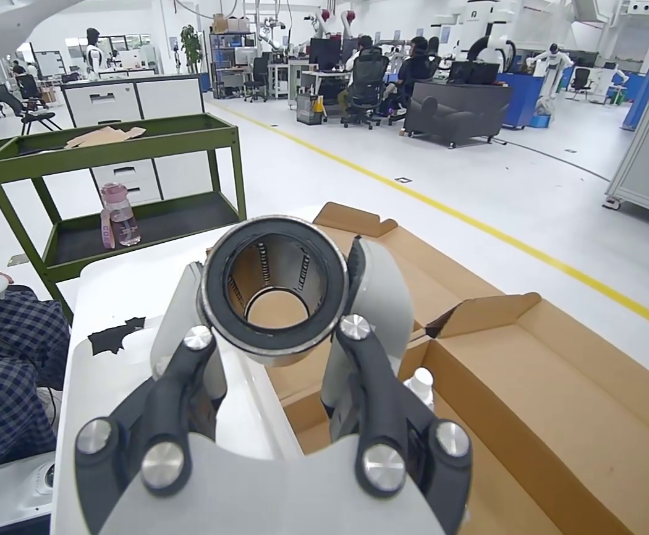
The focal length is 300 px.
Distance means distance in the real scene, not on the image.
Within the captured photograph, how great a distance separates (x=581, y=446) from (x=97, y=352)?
53.1 cm

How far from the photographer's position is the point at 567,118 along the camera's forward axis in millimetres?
4871

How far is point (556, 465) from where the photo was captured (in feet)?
0.912

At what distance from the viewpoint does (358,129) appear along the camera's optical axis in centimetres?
403.7

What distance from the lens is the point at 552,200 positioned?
2425mm

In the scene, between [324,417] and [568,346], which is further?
[568,346]

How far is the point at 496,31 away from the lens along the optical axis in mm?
2991

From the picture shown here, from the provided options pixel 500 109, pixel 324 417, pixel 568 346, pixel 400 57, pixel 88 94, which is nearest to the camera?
pixel 324 417

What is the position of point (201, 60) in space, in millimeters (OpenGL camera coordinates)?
(-2249, 3777, -4958)

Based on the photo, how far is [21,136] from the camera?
0.762m

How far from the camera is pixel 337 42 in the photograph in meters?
3.885

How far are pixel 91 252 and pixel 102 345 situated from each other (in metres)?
0.790

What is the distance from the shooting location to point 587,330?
0.455 m

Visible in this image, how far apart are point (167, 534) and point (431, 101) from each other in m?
3.924

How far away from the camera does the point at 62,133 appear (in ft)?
2.724

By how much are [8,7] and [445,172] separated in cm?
294.3

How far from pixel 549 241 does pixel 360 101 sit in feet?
9.932

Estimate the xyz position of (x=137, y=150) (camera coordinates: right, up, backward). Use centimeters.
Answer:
(-49.9, 31.2, -71.3)

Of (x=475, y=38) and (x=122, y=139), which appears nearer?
(x=122, y=139)

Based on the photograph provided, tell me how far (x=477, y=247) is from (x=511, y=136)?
3.117 meters

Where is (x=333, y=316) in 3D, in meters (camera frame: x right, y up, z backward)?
(0.002, -0.017, -0.104)

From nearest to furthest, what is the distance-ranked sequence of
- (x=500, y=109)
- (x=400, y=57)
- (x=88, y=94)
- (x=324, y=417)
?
(x=324, y=417), (x=88, y=94), (x=500, y=109), (x=400, y=57)

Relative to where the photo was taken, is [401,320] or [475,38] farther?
[475,38]
